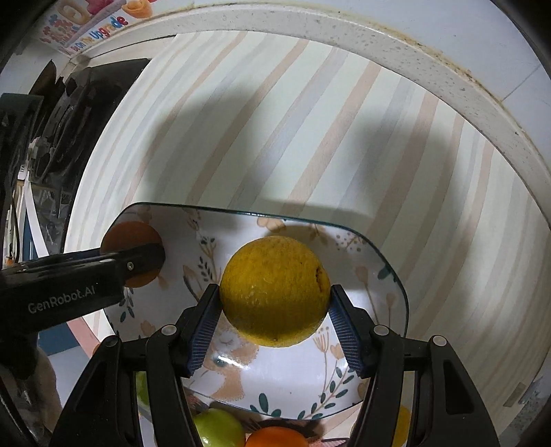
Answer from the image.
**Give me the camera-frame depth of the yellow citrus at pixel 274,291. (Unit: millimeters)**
90 mm

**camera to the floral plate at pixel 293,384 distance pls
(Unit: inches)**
5.6 in

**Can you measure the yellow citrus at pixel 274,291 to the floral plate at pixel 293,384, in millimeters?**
114 mm

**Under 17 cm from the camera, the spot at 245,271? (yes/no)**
yes

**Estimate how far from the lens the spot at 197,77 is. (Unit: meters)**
0.181 m

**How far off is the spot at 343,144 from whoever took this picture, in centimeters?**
15.1 cm

